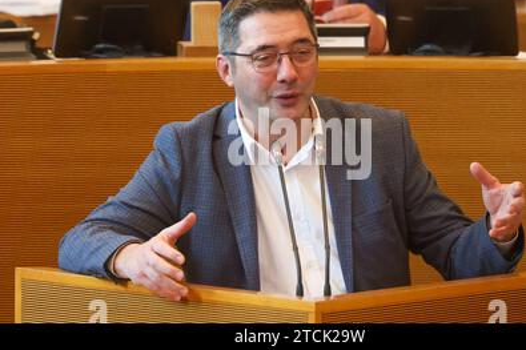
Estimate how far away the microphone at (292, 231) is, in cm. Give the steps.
Edge pixels: (275, 143), (301, 296)
Actual span across the view ~ 32.5 cm
Span in pixels = sqrt((301 - 275)**2 + (296 - 143)**2) = 155 px
Focal length ~ 2840 px
Distance from the camera = focal length * actual span / span in pixels = 2840 * 32.5 / 155 = 595.5 cm
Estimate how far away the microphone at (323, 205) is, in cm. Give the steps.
Edge pixels: (319, 134), (328, 297)
Actual span across the view ~ 35.1 cm
Span in pixels = sqrt((328 - 319)**2 + (297 - 134)**2) = 163 px
Distance from the camera = focal length * actual span / span in pixels = 2840 * 35.1 / 163 = 611.6 cm
